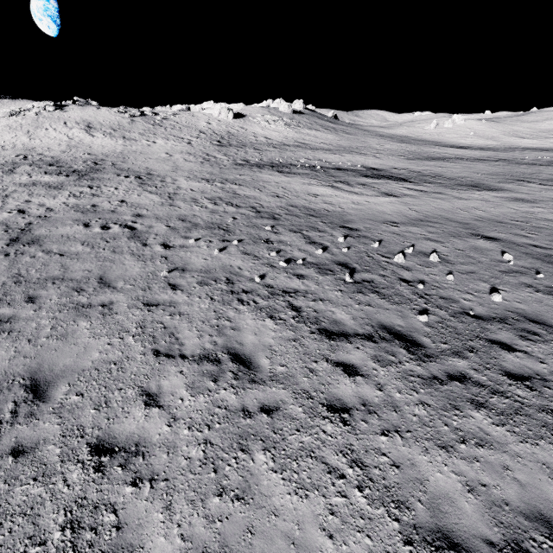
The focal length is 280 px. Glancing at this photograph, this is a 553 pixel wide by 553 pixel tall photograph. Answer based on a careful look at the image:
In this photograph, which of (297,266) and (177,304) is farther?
(297,266)

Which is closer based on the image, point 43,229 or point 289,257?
point 289,257

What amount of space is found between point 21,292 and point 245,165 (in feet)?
80.9

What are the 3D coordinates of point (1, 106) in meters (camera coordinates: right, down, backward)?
(-44.38, -27.38, -44.59)

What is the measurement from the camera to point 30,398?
17.6 feet

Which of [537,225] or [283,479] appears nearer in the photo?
[283,479]

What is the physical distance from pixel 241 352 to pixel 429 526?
4.32 meters

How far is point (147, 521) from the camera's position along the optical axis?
3.78 meters

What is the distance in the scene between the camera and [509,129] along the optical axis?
75.5 metres

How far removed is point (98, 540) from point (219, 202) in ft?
51.7

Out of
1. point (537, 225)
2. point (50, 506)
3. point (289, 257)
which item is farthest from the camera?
point (537, 225)

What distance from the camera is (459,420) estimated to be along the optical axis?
201 inches

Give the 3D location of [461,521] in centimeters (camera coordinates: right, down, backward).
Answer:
(257, 339, -383)

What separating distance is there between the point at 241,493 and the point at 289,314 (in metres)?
4.39

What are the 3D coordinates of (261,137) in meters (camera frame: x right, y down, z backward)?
(-2.56, -23.46, -46.78)

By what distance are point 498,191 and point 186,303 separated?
25.7m

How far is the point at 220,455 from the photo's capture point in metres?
4.52

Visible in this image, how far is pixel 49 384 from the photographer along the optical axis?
223 inches

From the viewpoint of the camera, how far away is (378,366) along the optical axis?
244 inches

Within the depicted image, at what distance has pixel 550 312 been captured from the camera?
8125 millimetres

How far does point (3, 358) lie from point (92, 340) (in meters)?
1.78

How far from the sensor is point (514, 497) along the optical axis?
4086 mm

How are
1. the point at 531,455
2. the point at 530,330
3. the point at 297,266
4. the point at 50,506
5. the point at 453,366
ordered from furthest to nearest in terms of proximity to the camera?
the point at 297,266 > the point at 530,330 > the point at 453,366 > the point at 531,455 > the point at 50,506
